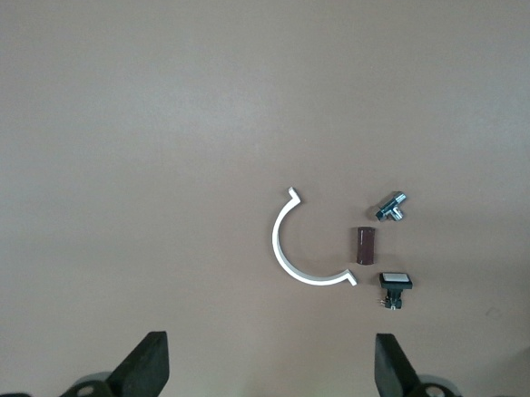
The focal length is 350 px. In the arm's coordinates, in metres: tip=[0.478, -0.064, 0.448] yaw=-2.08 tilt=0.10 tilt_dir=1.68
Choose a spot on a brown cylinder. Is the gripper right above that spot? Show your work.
Brown cylinder: at (366, 234)
Spot straight below the gripper: (308, 217)
Offset right in the image ≈ 0.096 m
Offset up in the image ≈ -0.026 m
Image right, in the arm's axes = (cos(yaw), sin(yaw)) = (cos(-2.08), sin(-2.08)) = (-0.487, -0.873)
Image up, in the arm's axes = (-sin(yaw), cos(yaw)) = (0.873, -0.487)
Move = offset right · image right + offset up · image up = 0.096 · (-0.487, -0.873) + (-0.026) · (0.873, -0.487) = (-0.069, -0.071) m
New position = tip + move = (0.478, -0.064) + (-0.069, -0.071) = (0.409, -0.135) m
Length of the move = √((-0.069)² + (-0.071)²) = 0.099 m
Lined up (within 0.02 m)? 0.099 ≥ 0.02, so no
